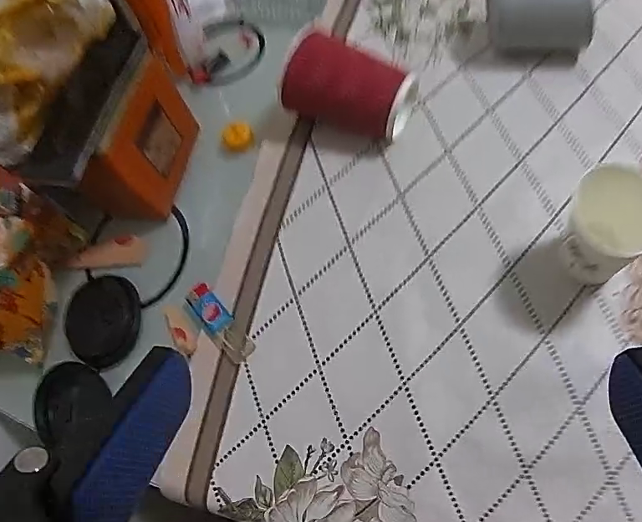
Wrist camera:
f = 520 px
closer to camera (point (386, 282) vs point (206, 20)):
point (386, 282)
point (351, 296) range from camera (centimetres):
42.7
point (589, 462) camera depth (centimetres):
33.3
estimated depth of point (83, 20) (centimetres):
42.6
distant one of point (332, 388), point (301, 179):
point (301, 179)
